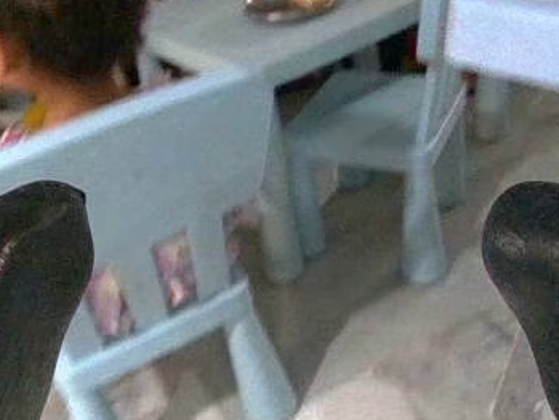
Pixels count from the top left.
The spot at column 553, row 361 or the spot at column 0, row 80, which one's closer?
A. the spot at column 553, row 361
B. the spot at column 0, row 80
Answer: A
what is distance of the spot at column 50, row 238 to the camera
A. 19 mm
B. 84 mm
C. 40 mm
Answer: B
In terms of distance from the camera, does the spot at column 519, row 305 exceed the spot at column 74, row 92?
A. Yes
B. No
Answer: B
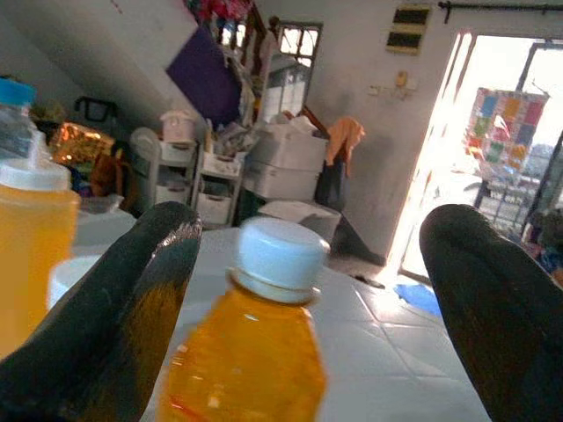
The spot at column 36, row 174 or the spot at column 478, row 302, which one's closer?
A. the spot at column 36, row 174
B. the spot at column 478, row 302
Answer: B
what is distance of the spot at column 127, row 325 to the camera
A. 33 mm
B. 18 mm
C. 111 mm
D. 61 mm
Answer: D
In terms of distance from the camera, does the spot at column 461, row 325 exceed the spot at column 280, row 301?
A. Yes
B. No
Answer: B
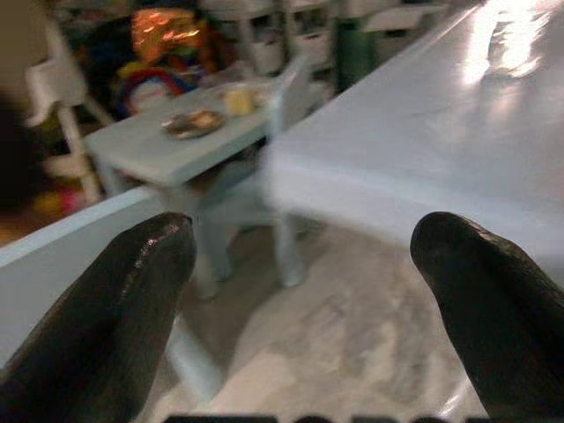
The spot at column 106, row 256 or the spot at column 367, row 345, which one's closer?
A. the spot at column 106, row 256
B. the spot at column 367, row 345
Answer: A
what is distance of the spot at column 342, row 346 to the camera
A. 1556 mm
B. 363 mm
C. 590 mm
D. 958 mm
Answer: D
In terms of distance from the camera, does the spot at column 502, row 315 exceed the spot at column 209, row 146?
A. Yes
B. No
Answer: B
